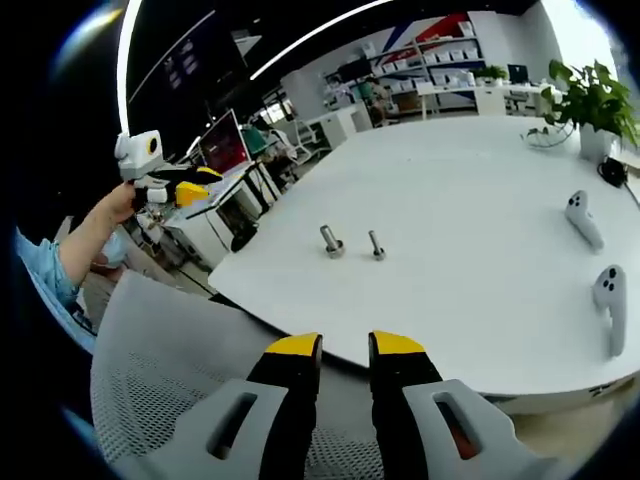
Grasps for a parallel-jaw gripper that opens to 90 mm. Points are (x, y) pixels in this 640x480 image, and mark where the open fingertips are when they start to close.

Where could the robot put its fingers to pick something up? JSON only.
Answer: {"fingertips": [[316, 245], [346, 234]]}

